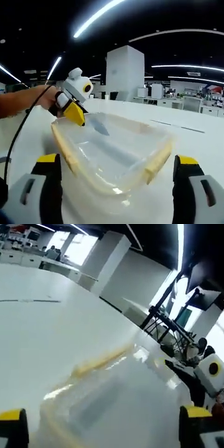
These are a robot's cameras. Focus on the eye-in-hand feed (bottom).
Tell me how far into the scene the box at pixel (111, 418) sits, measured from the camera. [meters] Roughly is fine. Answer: It's 0.16 meters away.
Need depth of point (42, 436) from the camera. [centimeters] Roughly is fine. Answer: Around 9 centimeters.
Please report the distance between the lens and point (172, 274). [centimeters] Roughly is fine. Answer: Point (172, 274) sits about 419 centimeters away.
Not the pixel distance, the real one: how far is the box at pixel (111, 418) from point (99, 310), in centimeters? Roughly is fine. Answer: I get 50 centimeters.
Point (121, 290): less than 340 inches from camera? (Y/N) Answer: Y.
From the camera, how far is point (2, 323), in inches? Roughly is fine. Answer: Somewhere near 7 inches.
